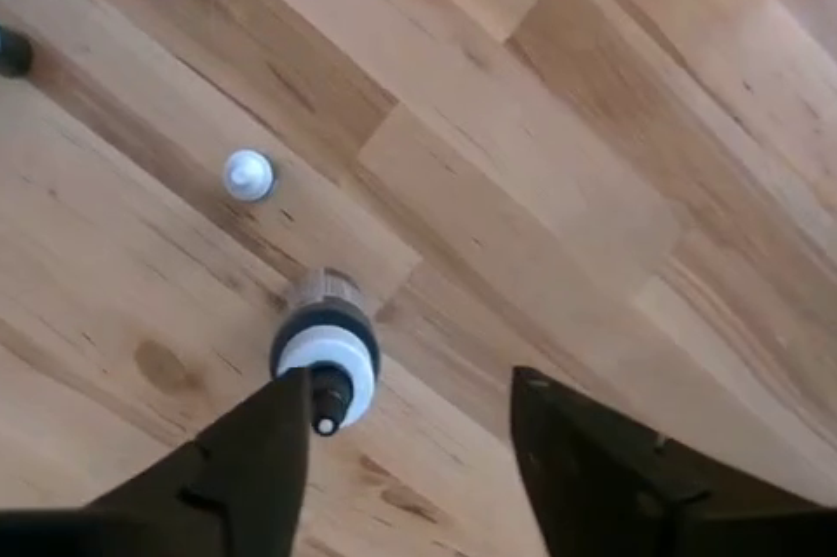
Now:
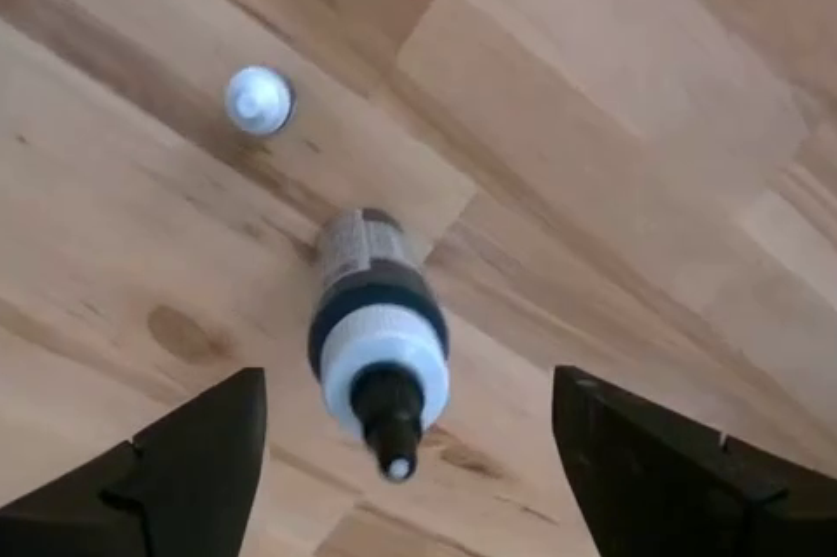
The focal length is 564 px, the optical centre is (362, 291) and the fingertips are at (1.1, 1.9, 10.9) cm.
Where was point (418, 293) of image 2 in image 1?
[360, 321]
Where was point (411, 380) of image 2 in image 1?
[346, 376]
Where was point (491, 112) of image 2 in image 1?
[433, 200]
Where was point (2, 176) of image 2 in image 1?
[30, 221]
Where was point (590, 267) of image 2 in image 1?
[513, 331]
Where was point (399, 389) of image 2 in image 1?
[334, 377]
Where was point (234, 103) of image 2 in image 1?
[228, 174]
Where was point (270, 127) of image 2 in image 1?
[255, 195]
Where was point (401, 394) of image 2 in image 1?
[335, 381]
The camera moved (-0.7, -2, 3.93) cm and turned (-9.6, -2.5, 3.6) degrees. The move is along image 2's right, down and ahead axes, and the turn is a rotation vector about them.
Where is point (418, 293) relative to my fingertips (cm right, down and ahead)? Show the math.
Same point in image 1: (360, 321)
Lens distortion: small
With the camera's turn undone = (360, 321) rotated by (9.6, 2.5, -3.6) degrees = (384, 226)
Disparity in y = 226 − 293 = -67 px
Pixels from centre = 226 − 291 = -65 px
Depth = (focal length × move down − pixels from centre × move ahead) ÷ disparity = (564 × (-2) − (-65) × 3.93) ÷ (-67) = (-1128 − (-255.45)) ÷ (-67) = -872.55 ÷ (-67) = 13.0 cm
Right of the camera = (x − centre x) × depth ÷ focal length = (418 − 362) × 13.0 ÷ 564 = 1.3 cm
Down from the camera = (y − centre y) × depth ÷ focal length = (293 − 291) × 13.0 ÷ 564 = 0.0 cm
From the fingertips = (right, down, depth) − fingertips = (1.3, 0.0, 13.0) − (1.1, 1.9, 10.9) = (0.2, -1.9, 2.1) cm
Is that point where the fingertips would close? no
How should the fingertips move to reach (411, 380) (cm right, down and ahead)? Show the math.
Same point in image 1: (346, 376)
Lens distortion: small
With the camera's turn undone = (346, 376) rotated by (9.6, 2.5, -3.6) degrees = (373, 281)
Disparity in y = 281 − 380 = -99 px
Pixels from centre = 281 − 291 = -10 px
Depth = (focal length × move down − pixels from centre × move ahead) ÷ disparity = (564 × (-2) − (-10) × 3.93) ÷ (-99) = (-1128 − (-39.3)) ÷ (-99) = -1088.7 ÷ (-99) = 11.0 cm
Right of the camera = (x − centre x) × depth ÷ focal length = (411 − 362) × 11.0 ÷ 564 = 1.0 cm
Down from the camera = (y − centre y) × depth ÷ focal length = (380 − 291) × 11.0 ÷ 564 = 1.7 cm
From the fingertips = (right, down, depth) − fingertips = (1.0, 1.7, 11.0) − (1.1, 1.9, 10.9) = (-0.1, -0.2, 0.1) cm
Is that point where the fingertips would close? yes
